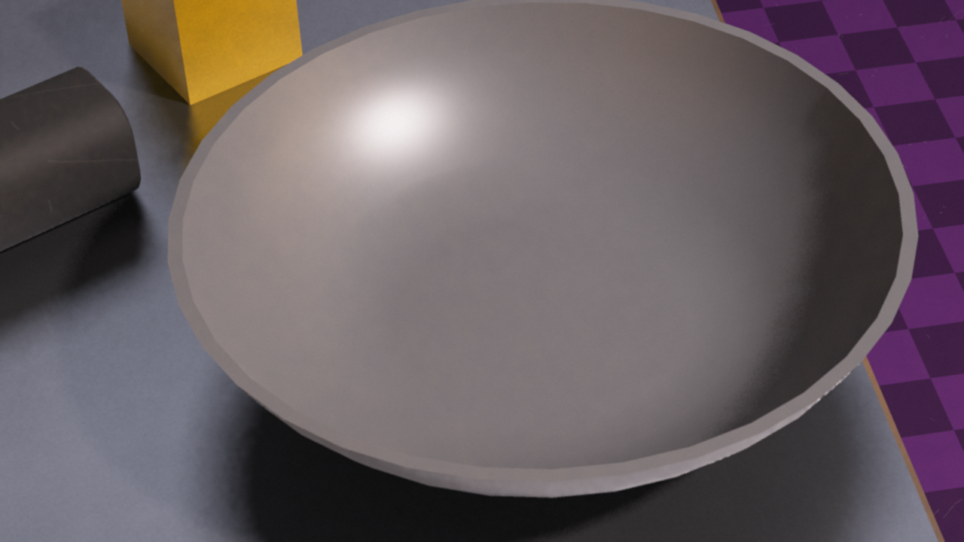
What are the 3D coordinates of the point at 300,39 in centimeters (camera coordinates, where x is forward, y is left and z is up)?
(53.8, 4.5, 5.8)

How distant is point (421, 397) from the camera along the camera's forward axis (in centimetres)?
44.4

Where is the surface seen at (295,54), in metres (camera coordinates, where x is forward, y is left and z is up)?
(0.540, 0.047, 0.054)

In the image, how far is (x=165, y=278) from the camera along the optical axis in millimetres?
481

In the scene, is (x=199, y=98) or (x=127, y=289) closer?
(x=127, y=289)

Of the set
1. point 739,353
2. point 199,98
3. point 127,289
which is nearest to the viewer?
point 739,353

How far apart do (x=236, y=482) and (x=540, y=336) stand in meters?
0.072

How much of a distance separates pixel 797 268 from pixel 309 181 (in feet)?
0.358

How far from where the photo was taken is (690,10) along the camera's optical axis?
551 millimetres

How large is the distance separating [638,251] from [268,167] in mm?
83

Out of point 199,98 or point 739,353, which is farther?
point 199,98

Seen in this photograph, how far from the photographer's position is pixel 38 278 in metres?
0.483

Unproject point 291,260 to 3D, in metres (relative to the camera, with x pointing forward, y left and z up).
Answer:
(0.465, 0.041, 0.002)

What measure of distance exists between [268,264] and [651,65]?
101 mm

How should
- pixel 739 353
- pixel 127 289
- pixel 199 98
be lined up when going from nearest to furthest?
pixel 739 353 < pixel 127 289 < pixel 199 98

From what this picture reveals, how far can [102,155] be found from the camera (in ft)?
1.595

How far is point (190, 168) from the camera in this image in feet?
1.493

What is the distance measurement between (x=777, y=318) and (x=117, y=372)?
140mm

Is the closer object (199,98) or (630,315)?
(630,315)

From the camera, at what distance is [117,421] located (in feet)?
1.471

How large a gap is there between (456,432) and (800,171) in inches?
3.87

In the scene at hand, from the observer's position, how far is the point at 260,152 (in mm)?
472

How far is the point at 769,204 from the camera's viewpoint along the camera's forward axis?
47.2 cm
